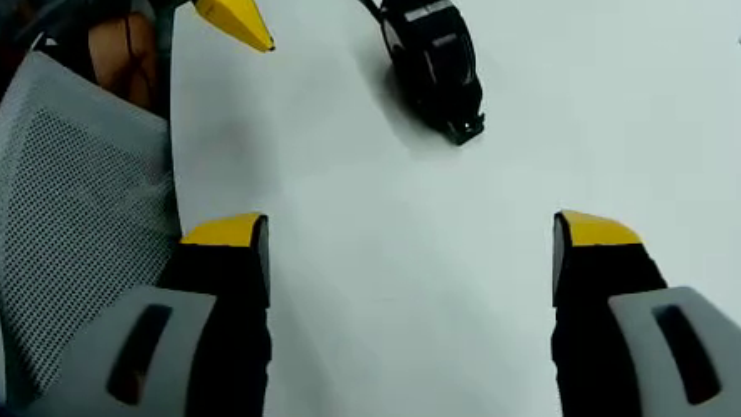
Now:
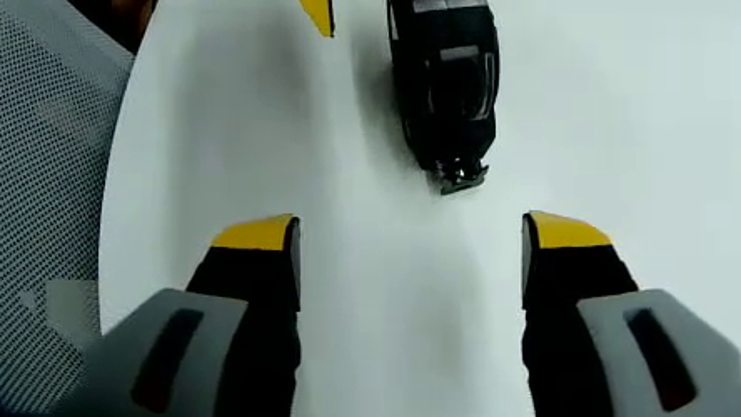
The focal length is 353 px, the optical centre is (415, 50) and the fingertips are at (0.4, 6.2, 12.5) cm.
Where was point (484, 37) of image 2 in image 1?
[457, 26]
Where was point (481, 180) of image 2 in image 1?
[482, 127]
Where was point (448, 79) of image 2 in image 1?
[443, 57]
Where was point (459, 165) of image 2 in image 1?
[463, 120]
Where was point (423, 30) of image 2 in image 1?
[416, 32]
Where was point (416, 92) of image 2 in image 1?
[418, 75]
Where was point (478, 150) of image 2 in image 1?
[475, 106]
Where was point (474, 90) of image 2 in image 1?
[461, 62]
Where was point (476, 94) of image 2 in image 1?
[462, 65]
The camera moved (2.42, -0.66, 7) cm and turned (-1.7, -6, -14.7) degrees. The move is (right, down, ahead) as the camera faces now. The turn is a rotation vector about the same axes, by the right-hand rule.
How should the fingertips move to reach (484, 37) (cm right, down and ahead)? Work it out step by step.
Match in image 1: (457, 26)
Lens distortion: small
With the camera's turn undone = (457, 26) rotated by (1.7, 6, 14.7) degrees = (501, 31)
Parallax in x = 501 - 484 = 17 px
Pixels from centre = 501 - 415 = 86 px
Depth = (focal length × move right - pixels from centre × move ahead) / parallax = (353 × 2.42 - 86 × 7) / 17 = (854.26 - 602) / 17 = 252.26 / 17 = 14.8 cm
Right of the camera = (x - centre x) × depth / focal length = (484 - 415) × 14.8 / 353 = 2.9 cm
Down from the camera = (y - centre y) × depth / focal length = (37 - 50) × 14.8 / 353 = -0.5 cm
From the fingertips = (right, down, depth) - fingertips = (2.9, -0.5, 14.8) - (0.4, 6.2, 12.5) = (2.5, -6.7, 2.3) cm
Between the fingers? no
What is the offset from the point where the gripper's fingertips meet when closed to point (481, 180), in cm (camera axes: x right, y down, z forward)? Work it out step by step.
Match in image 1: (482, 127)
Lens distortion: too large to triangulate
Depth ≈ 17.4 cm
Right of the camera ≈ 3.4 cm
Down from the camera ≈ 6.8 cm
From the fingertips = (right, down, depth) - fingertips = (3.4, 6.8, 17.4) - (0.4, 6.2, 12.5) = (3.0, 0.6, 4.9) cm
Between the fingers? no
